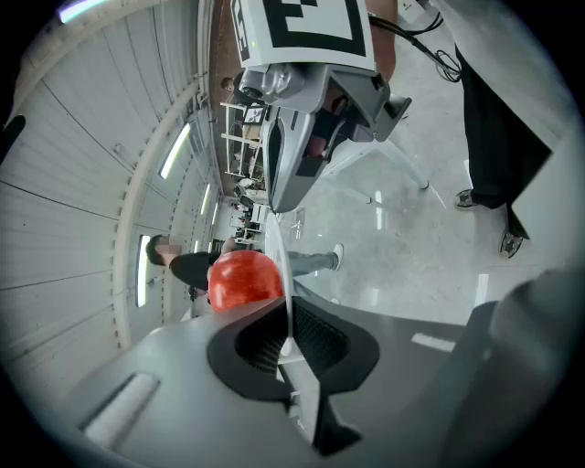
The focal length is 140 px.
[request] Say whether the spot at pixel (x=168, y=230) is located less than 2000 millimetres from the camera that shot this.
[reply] No.
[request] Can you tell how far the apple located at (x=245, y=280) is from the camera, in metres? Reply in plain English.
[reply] Measured from the camera, the apple located at (x=245, y=280) is 0.119 metres away.
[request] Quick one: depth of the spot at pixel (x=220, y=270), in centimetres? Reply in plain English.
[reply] The spot at pixel (x=220, y=270) sits 12.0 centimetres from the camera.
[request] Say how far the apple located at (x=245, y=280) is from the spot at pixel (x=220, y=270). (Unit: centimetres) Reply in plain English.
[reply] The apple located at (x=245, y=280) and the spot at pixel (x=220, y=270) are 2.6 centimetres apart.
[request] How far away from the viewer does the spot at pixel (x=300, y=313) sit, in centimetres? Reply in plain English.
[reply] From the lens, the spot at pixel (x=300, y=313) is about 9.2 centimetres away.
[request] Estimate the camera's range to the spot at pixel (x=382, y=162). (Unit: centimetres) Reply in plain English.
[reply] From the viewpoint of this photo, the spot at pixel (x=382, y=162) is 91.2 centimetres away.
